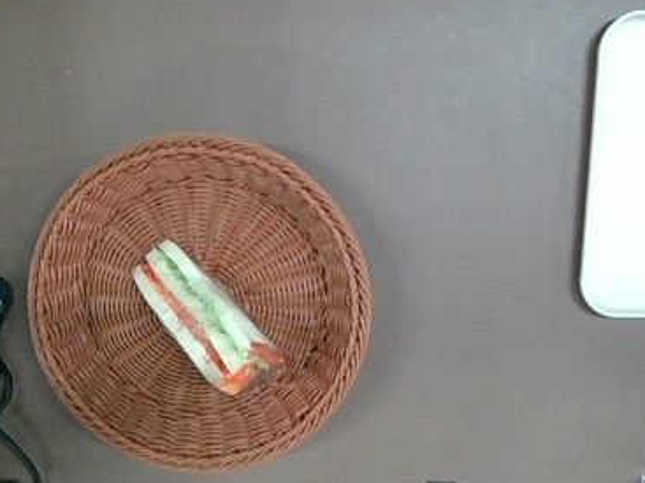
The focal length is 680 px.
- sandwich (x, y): 208,318
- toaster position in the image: toaster not visible
